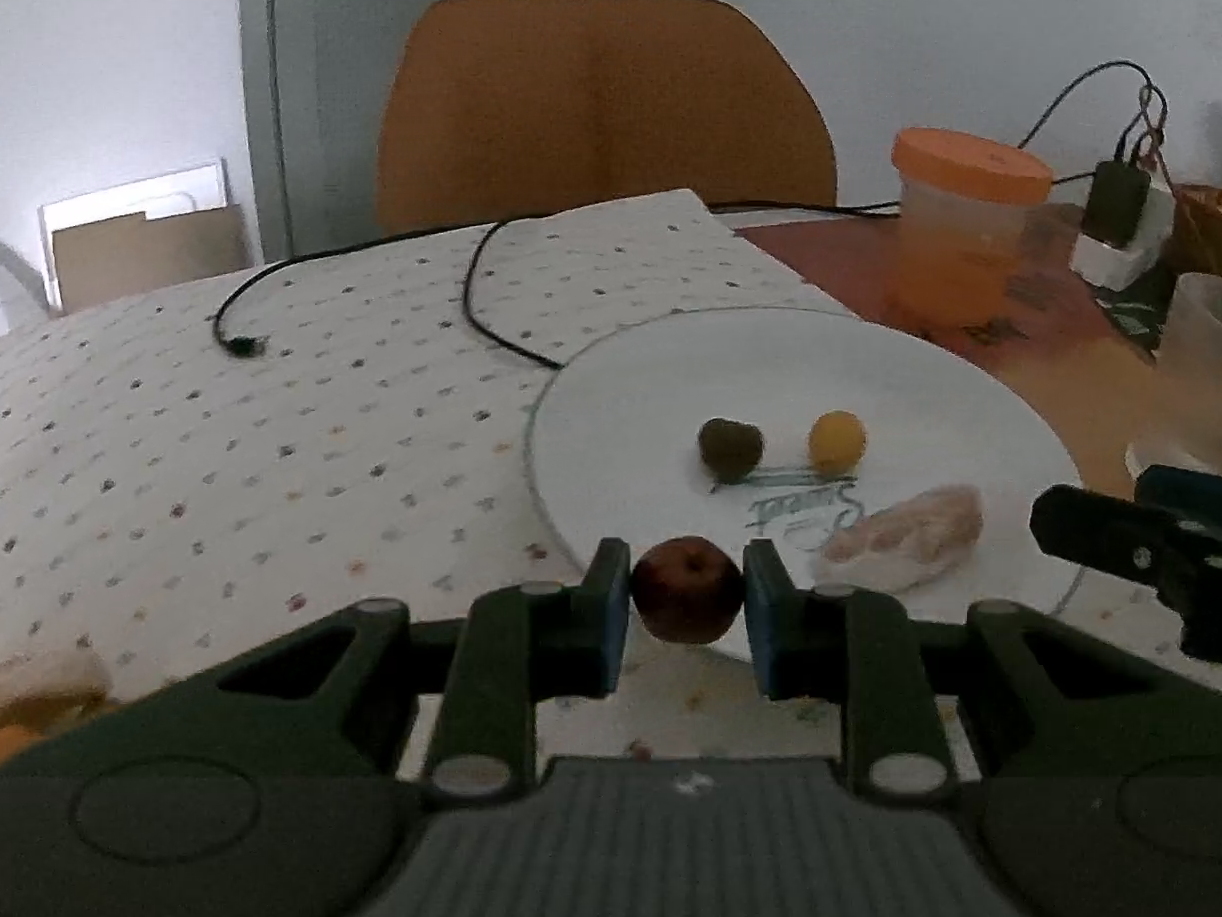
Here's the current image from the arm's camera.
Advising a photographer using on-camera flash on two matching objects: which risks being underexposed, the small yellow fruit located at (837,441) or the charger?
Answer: the charger
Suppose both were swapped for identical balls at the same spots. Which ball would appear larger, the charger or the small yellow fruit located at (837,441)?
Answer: the small yellow fruit
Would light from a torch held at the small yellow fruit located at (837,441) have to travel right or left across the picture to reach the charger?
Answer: right
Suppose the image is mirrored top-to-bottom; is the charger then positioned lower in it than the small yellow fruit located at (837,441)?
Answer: yes
